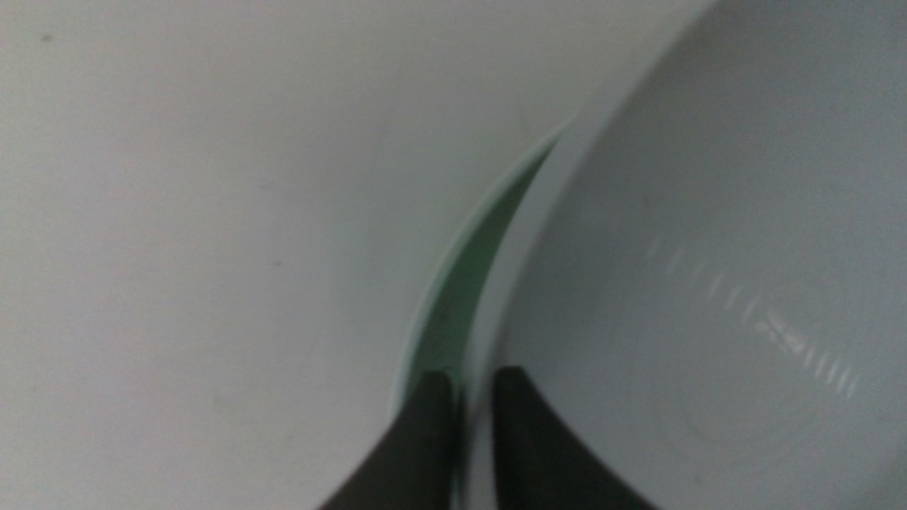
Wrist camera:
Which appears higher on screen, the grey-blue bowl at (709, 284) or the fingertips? the grey-blue bowl at (709, 284)
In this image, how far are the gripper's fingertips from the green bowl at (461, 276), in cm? approx. 5.4 centimeters
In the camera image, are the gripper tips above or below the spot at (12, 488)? above
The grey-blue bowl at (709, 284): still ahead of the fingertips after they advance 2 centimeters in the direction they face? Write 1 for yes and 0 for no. 1
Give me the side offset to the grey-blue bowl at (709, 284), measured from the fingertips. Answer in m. right 0.061 meters
